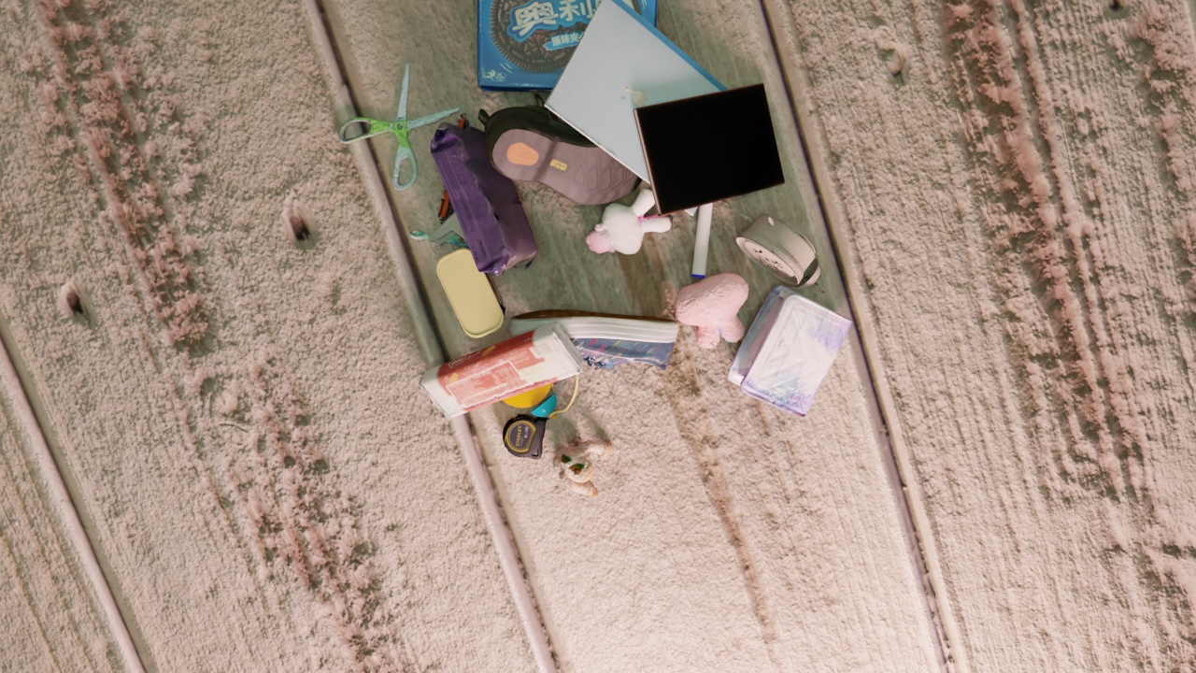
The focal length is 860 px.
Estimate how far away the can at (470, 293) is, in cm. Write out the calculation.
Edges: (451, 252), (490, 334)
Actual span across the line of sight ≈ 12.4 cm
Span in pixels = sqrt((490 - 451)^2 + (334 - 252)^2) = 91 px
Distance = focal length * actual span / span in pixels = 860 * 12.4 / 91 = 117.2 cm
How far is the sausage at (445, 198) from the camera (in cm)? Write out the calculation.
Edges: (465, 114), (442, 221)
Actual span across the line of sight ≈ 15.1 cm
Span in pixels = sqrt((465 - 442)^2 + (221 - 114)^2) = 109 px
Distance = focal length * actual span / span in pixels = 860 * 15.1 / 109 = 119.1 cm
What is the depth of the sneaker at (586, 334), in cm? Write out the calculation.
Edges: (509, 329), (674, 345)
Actual span across the line of sight ≈ 23.1 cm
Span in pixels = sqrt((674 - 509)^2 + (345 - 329)^2) = 166 px
Distance = focal length * actual span / span in pixels = 860 * 23.1 / 166 = 119.7 cm
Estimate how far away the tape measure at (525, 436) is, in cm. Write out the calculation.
Edges: (502, 436), (544, 436)
Actual span across the line of sight ≈ 6.0 cm
Span in pixels = 544 - 502 = 42 px
Distance = focal length * actual span / span in pixels = 860 * 6.0 / 42 = 122.9 cm
